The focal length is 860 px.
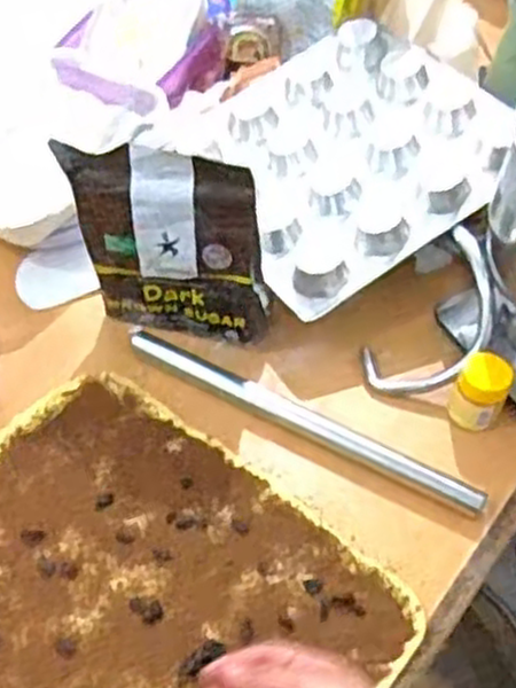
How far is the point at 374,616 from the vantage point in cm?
65.9

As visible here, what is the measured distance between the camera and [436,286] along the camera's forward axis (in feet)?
2.867

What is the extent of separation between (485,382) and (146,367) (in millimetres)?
306

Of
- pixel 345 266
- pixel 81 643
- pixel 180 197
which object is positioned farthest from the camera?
pixel 345 266

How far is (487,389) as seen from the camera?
0.740m

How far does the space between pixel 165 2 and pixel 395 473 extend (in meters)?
0.653

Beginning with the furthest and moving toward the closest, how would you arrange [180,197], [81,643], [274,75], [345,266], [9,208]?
[9,208] > [274,75] > [345,266] > [180,197] > [81,643]

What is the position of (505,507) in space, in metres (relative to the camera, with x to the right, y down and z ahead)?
(0.213, 0.141, 0.733)

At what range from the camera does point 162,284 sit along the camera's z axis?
0.787 meters

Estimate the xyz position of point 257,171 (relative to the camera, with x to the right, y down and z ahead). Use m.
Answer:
(0.000, -0.180, 0.923)

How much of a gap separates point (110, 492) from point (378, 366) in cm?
28.4

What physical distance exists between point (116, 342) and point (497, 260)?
1.167ft

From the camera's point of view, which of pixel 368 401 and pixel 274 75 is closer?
pixel 368 401

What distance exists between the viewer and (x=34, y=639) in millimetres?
634

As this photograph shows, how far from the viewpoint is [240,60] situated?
3.404ft

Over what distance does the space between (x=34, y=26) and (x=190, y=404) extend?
5.332ft

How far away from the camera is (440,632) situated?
659mm

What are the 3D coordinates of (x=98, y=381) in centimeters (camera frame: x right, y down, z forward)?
(-14.5, 3.5, 79.0)

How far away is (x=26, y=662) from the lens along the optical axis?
24.49 inches

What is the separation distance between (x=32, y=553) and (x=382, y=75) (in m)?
0.603

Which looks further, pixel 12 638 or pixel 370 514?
pixel 370 514

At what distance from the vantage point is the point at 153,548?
68.1 cm

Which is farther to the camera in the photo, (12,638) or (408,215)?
(408,215)
